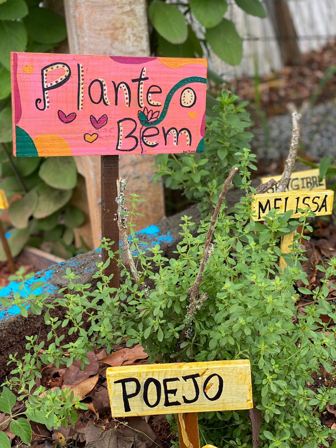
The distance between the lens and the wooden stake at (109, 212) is 104 cm.
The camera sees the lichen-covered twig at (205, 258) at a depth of 85 cm.
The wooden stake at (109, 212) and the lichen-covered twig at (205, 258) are 24 cm apart.
